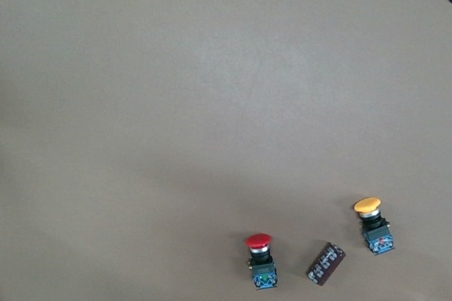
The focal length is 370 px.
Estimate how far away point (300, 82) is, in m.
0.533
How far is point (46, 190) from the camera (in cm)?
56.5
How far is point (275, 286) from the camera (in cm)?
55.4
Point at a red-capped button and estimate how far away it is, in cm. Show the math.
Position in the image: (260, 240)
Edge pixels: (245, 240), (270, 240)
Size in the image = 270 - 245 = 25 px
Actual size ≈ 3.7 cm
Distance = focal length * actual size / size in the image = 370 * 3.7 / 25 = 54.8 cm
